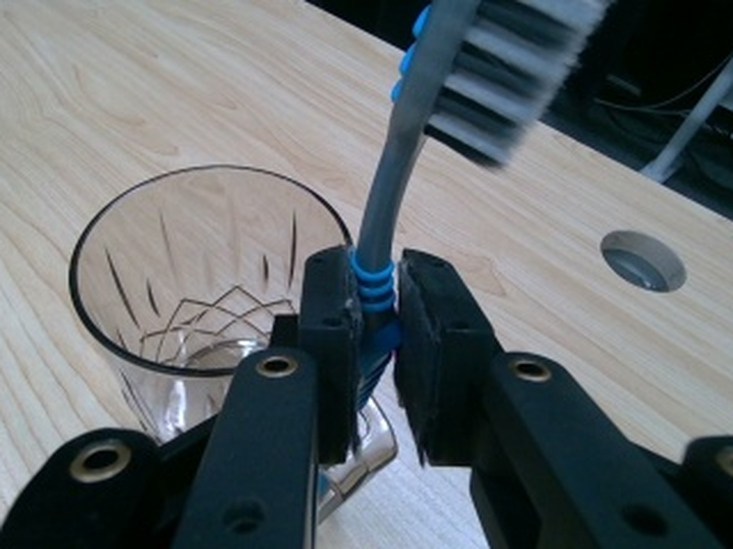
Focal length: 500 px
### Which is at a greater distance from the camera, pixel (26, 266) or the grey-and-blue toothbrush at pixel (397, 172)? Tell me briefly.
Probably pixel (26, 266).

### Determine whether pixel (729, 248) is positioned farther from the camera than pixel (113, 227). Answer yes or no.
Yes.

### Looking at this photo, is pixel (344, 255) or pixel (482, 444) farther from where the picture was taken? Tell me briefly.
I think pixel (344, 255).

